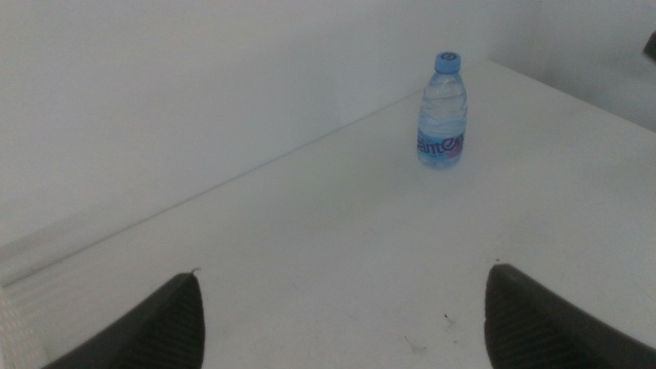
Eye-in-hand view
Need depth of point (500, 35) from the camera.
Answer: ~90.0 cm
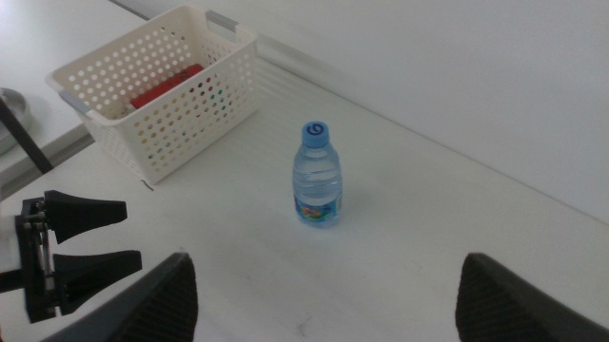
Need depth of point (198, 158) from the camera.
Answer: ~69.0 cm
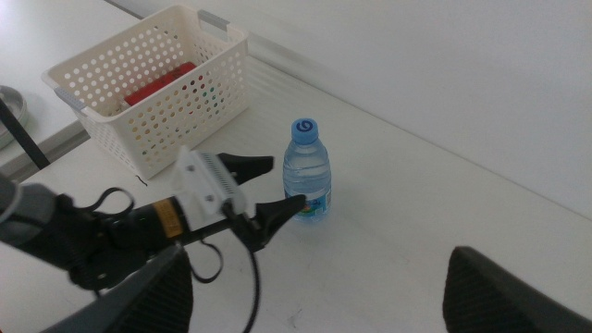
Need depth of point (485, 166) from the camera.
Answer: ~65.2 cm
